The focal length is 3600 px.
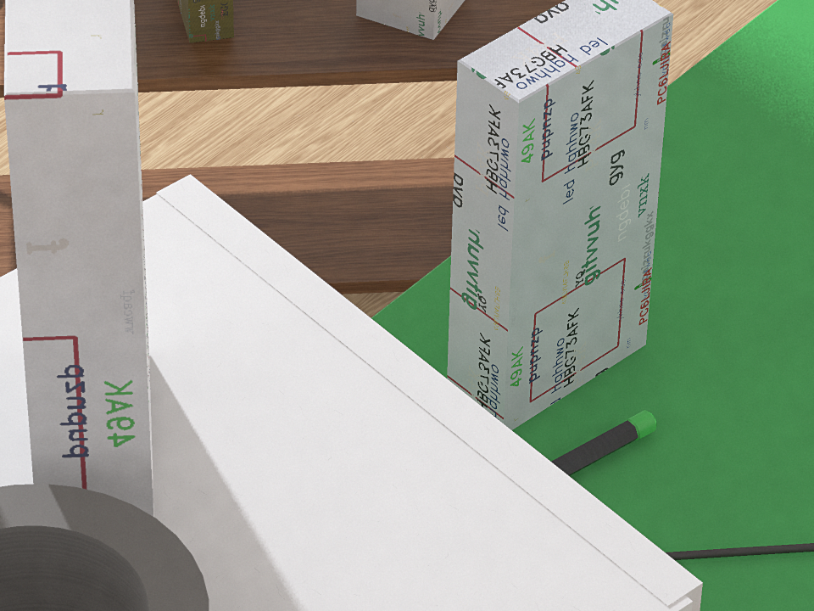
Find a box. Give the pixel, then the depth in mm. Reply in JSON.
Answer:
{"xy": [80, 243], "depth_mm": 1097}

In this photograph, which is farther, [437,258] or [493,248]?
[437,258]

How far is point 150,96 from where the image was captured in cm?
315.9

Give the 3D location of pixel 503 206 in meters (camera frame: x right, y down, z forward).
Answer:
(0.040, -0.041, 1.505)

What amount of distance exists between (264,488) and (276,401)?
0.042 meters

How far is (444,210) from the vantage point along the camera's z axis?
9.952 feet

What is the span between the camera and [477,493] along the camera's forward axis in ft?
3.969

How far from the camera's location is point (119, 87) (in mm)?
1059

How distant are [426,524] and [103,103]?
0.214 m

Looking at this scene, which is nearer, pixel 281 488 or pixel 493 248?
pixel 281 488

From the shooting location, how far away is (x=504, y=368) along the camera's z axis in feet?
5.125

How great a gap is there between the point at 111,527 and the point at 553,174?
0.427 meters

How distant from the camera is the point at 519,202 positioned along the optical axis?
150.0 centimetres

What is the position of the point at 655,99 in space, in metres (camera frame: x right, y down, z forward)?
(0.106, -0.088, 1.532)

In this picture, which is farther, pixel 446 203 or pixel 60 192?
pixel 446 203

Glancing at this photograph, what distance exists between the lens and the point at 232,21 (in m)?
2.832

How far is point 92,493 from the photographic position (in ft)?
3.738

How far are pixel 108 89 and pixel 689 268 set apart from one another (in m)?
0.656
